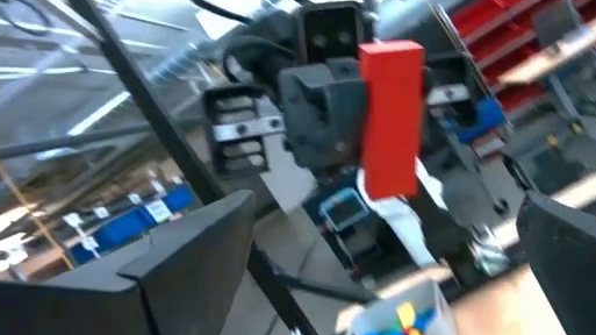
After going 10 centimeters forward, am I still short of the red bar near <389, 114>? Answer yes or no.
No
